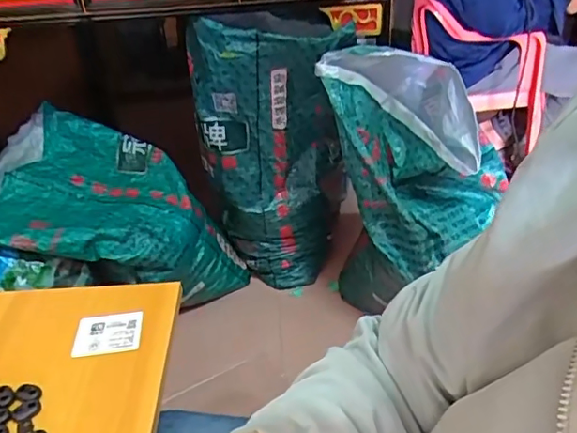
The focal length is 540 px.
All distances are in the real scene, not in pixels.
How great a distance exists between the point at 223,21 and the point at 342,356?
0.767 meters

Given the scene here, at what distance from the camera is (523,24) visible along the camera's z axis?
1.172 m

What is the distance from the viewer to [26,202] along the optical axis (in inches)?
43.23

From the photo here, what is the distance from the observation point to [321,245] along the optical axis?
1284 mm

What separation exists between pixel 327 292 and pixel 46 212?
24.79 inches

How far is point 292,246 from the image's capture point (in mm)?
1259

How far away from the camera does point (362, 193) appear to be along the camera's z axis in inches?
39.70

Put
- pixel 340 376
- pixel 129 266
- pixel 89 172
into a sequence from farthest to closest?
1. pixel 89 172
2. pixel 129 266
3. pixel 340 376

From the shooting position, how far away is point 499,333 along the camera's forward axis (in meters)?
0.243

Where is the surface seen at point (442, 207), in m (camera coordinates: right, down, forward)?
(0.297, -0.018, 1.036)

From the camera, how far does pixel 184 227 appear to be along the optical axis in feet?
3.629

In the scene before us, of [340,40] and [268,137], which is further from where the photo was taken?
[268,137]

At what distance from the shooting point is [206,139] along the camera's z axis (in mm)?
1126

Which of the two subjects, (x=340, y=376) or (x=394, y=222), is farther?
(x=394, y=222)

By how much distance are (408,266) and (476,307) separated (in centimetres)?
78.4

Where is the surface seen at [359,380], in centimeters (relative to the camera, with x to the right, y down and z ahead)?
(4.3, 10.0, 32.9)

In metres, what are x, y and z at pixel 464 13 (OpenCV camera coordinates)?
(0.381, -0.438, 1.156)

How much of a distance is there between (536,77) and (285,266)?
2.497 ft

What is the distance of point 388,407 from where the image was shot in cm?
31.5

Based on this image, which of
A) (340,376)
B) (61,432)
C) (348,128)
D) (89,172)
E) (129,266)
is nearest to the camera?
(340,376)

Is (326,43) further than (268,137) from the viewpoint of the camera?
No

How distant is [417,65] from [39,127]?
84.5cm

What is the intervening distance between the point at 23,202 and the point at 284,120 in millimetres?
560
